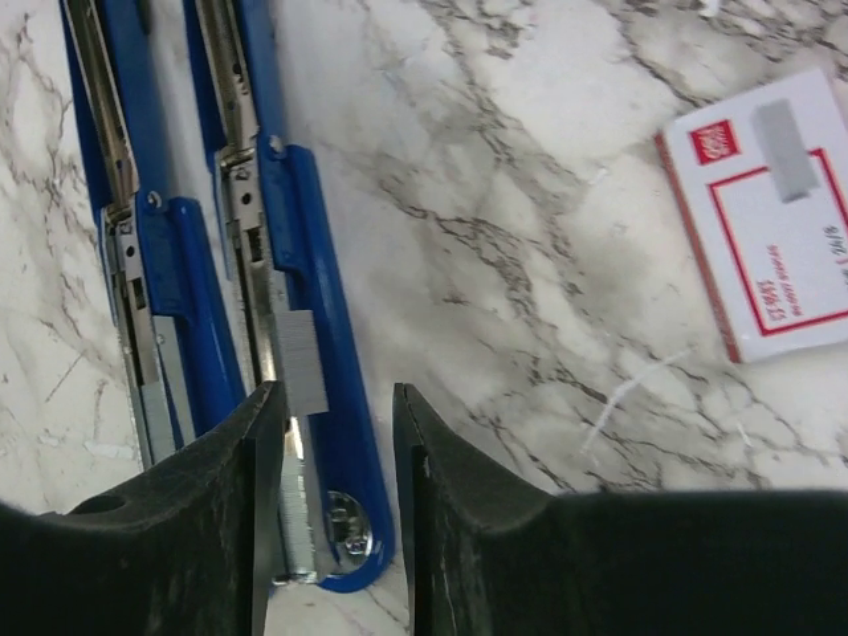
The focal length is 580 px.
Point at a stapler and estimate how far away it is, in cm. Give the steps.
Location: (200, 357)
Endpoints: (114, 315), (337, 267)
Span in the image = √((337 - 114)² + (315 - 267)²) = 228 px
Actual span ≈ 8.1 cm
Distance from the camera = focal length · actual span / span in the image = 580 · 8.1 / 228 = 20.6 cm
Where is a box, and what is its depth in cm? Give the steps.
Location: (778, 206)
Endpoints: (740, 94), (827, 343)
Span in the image = √((827 - 740)² + (343 - 94)²) = 264 px
Actual span ≈ 6.7 cm
Distance from the camera = focal length · actual span / span in the image = 580 · 6.7 / 264 = 14.7 cm
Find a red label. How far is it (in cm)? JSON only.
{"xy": [716, 142], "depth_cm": 15.2}
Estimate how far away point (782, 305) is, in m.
0.145
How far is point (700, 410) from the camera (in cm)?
16.0
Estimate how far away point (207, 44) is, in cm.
19.5
